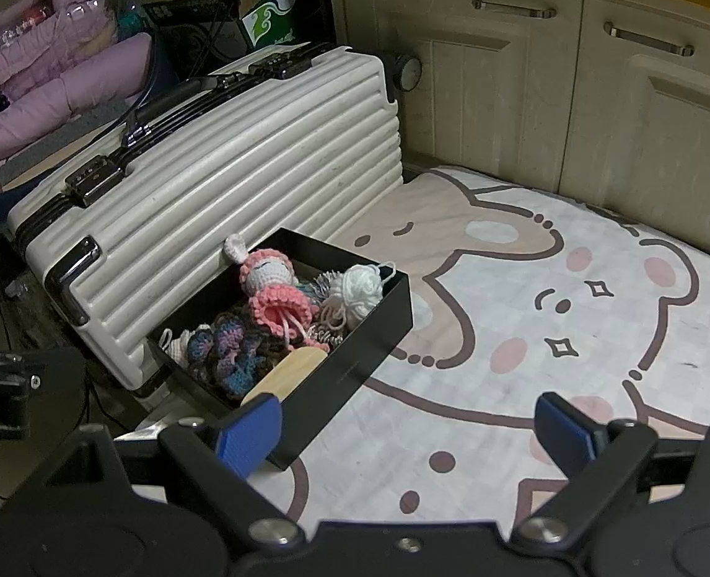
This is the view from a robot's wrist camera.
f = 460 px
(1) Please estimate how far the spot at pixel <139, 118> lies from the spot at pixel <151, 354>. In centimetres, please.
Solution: It's about 26.6 cm.
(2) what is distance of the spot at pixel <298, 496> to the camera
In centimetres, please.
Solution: 34.8 cm.
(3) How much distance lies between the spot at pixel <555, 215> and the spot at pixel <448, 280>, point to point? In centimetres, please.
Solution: Around 18.6 cm.
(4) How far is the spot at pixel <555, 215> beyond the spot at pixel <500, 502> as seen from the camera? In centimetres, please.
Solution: Roughly 23.7 cm.
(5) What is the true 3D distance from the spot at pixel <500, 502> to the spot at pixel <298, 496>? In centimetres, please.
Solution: The distance is about 16.0 cm.
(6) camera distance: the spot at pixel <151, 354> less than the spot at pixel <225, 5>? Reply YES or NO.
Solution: YES
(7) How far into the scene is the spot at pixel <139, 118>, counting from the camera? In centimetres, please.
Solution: The camera is 47.1 cm from the spot at pixel <139, 118>.
